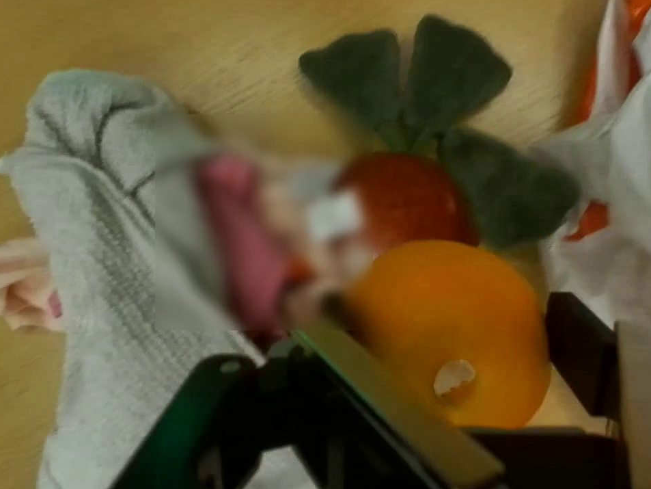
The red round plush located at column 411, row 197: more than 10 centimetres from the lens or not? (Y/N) Y
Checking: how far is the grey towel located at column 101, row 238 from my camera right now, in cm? Depth: 25.6 centimetres.
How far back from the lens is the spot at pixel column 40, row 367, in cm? Estimated at 36.2 centimetres.
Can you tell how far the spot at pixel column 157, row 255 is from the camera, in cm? The spot at pixel column 157, row 255 sits about 25.5 centimetres away.
